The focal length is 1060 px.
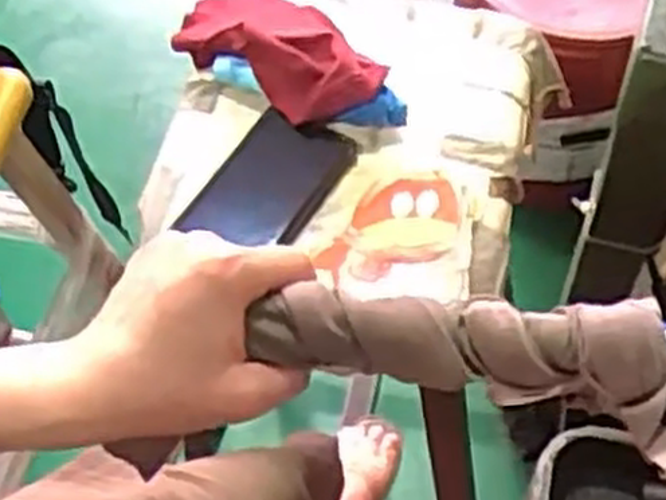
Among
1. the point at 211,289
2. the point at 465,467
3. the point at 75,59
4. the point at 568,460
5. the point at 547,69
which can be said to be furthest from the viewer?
the point at 75,59

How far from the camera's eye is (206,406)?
419mm

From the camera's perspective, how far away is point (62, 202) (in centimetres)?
90.1

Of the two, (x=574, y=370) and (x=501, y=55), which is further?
(x=501, y=55)

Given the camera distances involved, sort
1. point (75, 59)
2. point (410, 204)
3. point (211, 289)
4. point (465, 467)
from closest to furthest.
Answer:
point (211, 289) < point (410, 204) < point (465, 467) < point (75, 59)

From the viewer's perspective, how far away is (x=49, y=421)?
40.1 cm

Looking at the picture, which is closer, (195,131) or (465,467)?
(195,131)

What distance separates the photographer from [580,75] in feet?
4.220

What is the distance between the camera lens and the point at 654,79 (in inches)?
29.75

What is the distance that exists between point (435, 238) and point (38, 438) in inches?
14.45

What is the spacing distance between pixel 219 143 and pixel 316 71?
0.088 meters

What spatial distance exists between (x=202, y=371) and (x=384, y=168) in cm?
37.1

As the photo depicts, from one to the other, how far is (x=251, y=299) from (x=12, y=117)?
0.458 meters

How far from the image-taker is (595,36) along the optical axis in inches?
48.84

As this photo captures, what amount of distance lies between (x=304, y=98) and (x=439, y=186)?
0.115 meters

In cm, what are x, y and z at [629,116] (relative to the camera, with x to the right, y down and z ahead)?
(22.4, -10.1, 79.6)

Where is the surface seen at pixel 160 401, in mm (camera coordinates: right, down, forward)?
(-66, 58, 410)

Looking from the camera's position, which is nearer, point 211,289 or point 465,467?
point 211,289

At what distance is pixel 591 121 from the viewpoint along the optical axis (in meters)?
1.363

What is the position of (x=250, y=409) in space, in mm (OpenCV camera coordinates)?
(-33, 63, 428)

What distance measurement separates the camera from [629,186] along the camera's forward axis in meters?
0.879

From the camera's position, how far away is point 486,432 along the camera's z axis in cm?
136.4

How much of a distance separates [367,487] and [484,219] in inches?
17.74
